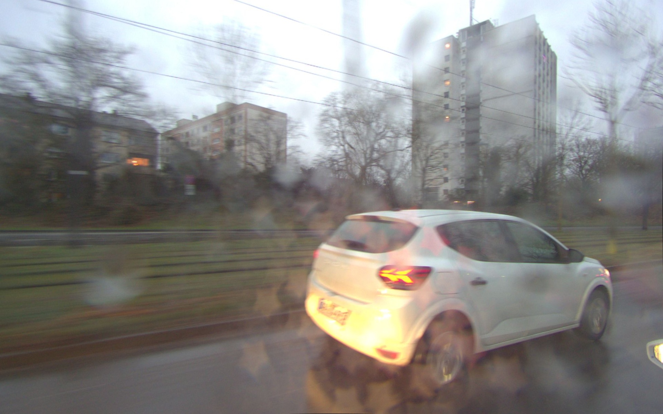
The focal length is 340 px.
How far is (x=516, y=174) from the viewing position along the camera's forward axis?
50300 millimetres

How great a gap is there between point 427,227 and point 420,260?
1.24 feet

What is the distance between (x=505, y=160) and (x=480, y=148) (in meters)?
3.64

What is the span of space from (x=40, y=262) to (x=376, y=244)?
9.15m

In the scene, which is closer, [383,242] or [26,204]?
[383,242]

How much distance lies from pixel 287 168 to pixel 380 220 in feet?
102

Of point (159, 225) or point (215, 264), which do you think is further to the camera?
point (159, 225)

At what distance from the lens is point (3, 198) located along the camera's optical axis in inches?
988

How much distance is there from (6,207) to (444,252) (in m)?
30.0

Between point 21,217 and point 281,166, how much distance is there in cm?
1906

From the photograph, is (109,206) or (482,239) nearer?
(482,239)

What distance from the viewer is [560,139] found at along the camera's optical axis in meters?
26.7

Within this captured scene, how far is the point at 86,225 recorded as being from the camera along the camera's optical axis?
2049cm

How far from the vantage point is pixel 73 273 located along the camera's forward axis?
22.5 ft

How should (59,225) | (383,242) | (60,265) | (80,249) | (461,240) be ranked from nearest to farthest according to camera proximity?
1. (383,242)
2. (461,240)
3. (60,265)
4. (80,249)
5. (59,225)

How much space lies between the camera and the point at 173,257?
9199mm

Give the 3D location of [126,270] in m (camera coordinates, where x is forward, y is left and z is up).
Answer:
(7.17, 4.38, -1.24)

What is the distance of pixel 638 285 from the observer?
7.08m

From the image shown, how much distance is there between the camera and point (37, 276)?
21.9ft

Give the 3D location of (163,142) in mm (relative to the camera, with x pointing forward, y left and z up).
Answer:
(27376, 13755, 5171)

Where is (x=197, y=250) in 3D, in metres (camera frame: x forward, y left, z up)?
(10.61, 4.26, -1.23)

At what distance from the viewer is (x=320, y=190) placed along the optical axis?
31544mm

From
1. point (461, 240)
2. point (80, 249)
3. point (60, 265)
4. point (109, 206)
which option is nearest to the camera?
point (461, 240)
